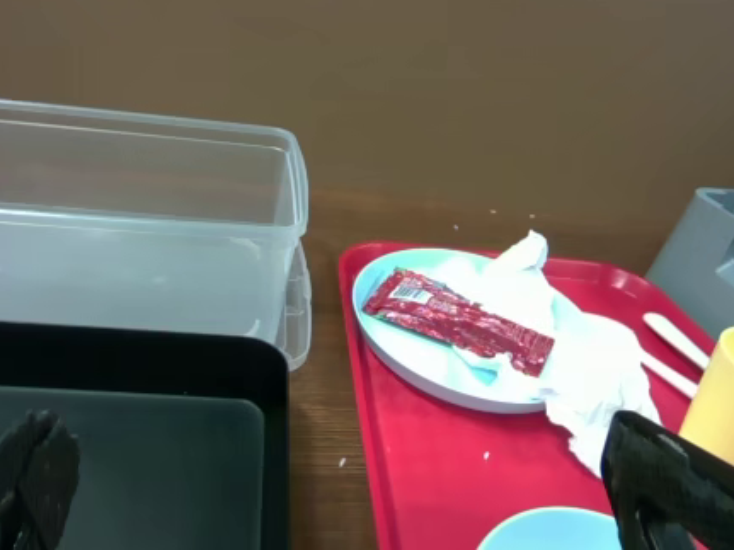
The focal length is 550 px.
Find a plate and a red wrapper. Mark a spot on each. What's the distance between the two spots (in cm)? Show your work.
Plate: pixel (419, 360), depth: about 38.4 cm
Red wrapper: pixel (412, 302), depth: about 41.4 cm
Offset across the image: about 3.7 cm
Depth offset = 41.4 - 38.4 = 3.0 cm
Straight-line distance = sqrt(offset across the image^2 + depth offset^2) = sqrt(3.7^2 + 3.0^2) = 4.8 cm
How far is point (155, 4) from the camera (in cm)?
51.4
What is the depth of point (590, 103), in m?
0.610
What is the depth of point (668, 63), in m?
0.598
